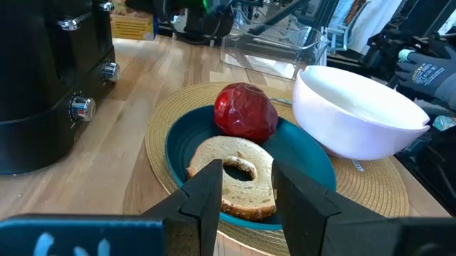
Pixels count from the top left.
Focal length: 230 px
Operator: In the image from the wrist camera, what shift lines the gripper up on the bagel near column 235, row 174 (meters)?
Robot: left: 0.004 meters / down: 0.080 meters
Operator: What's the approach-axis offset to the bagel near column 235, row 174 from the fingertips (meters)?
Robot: 0.130 meters
